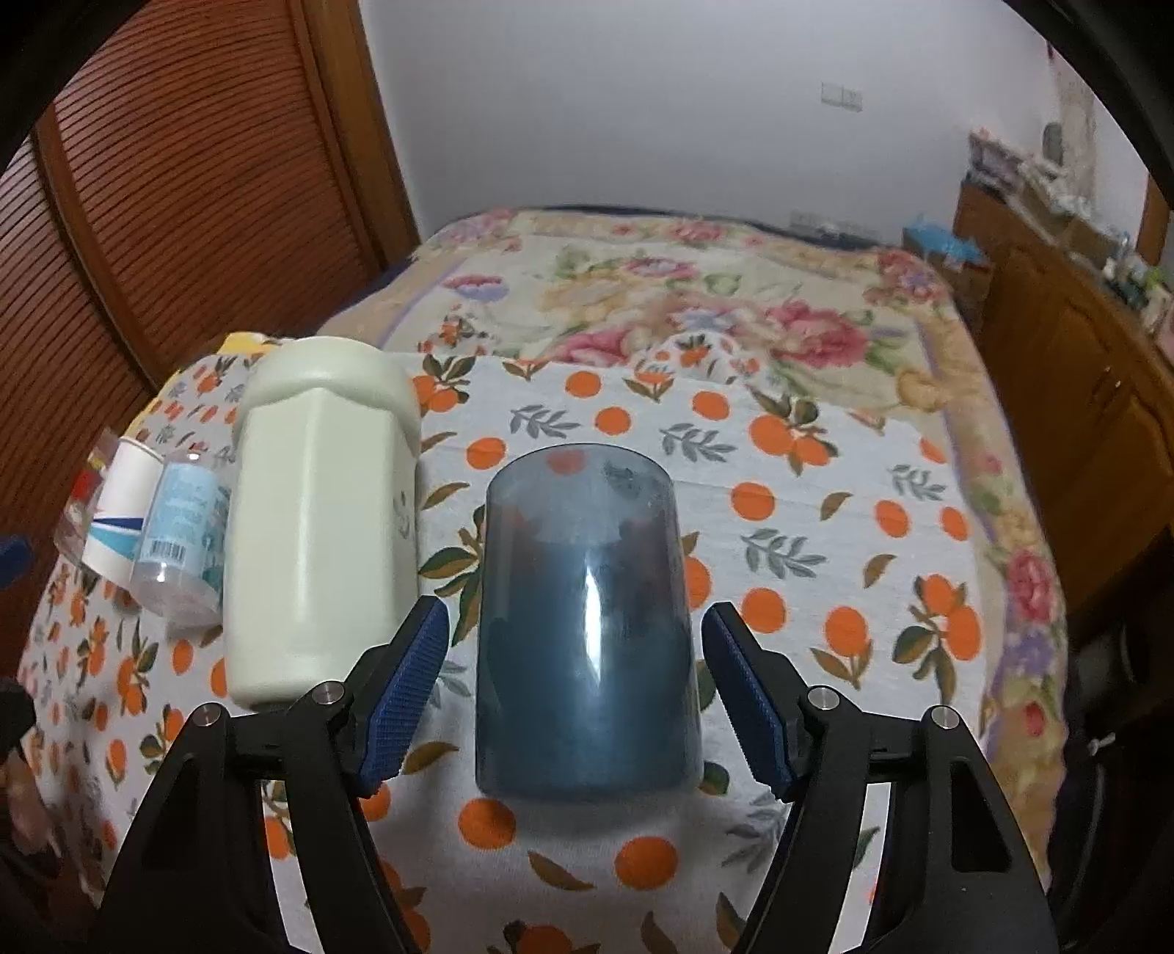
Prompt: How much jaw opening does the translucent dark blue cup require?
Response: approx. 5.7 cm

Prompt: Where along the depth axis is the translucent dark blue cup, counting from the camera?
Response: approx. 9.5 cm

